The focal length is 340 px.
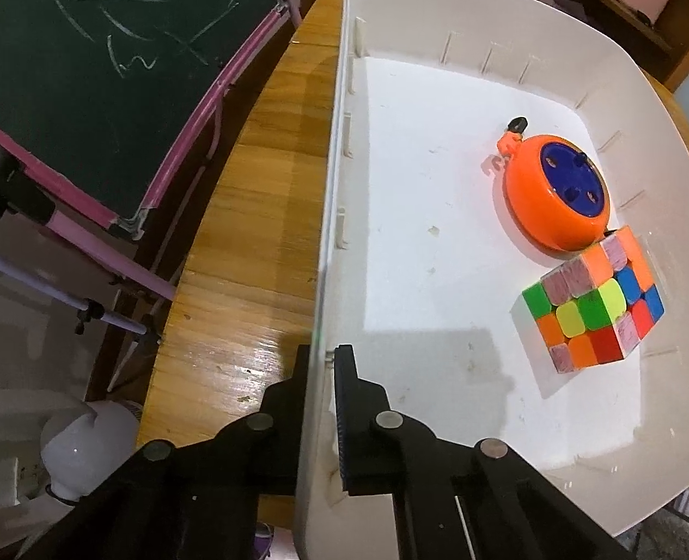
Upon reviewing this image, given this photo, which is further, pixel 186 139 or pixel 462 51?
pixel 186 139

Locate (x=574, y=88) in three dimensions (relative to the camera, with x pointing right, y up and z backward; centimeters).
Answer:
(21.0, 16.7, -21.0)

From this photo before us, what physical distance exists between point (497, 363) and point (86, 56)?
16.64 inches

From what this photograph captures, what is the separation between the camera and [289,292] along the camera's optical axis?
16.9 cm

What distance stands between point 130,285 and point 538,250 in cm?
73.8

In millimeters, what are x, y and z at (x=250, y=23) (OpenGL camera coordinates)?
(-141, 402, -396)

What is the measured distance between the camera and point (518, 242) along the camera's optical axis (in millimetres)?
183

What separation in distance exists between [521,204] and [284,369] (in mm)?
159

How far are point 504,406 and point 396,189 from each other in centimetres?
13.5

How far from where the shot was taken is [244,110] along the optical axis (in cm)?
97.2

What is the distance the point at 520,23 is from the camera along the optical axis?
17.3 cm

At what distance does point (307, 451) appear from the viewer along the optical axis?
0.242ft

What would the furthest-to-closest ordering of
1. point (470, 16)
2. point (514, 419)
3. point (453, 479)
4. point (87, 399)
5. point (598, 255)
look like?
point (87, 399) > point (470, 16) > point (514, 419) > point (598, 255) > point (453, 479)

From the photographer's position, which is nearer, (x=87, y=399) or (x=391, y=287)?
(x=391, y=287)

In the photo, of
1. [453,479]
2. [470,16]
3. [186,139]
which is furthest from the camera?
[186,139]

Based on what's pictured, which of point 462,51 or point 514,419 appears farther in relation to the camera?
point 462,51

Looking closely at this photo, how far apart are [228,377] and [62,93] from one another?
0.993ft

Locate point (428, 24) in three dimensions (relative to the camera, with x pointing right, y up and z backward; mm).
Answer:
(66, 188, -190)

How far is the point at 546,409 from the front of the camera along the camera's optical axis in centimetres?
15.4

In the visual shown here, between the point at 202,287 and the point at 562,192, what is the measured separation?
0.676ft

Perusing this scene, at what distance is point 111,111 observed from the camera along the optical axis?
24.8cm

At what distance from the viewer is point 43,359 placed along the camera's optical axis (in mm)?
479

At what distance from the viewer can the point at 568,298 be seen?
0.453ft
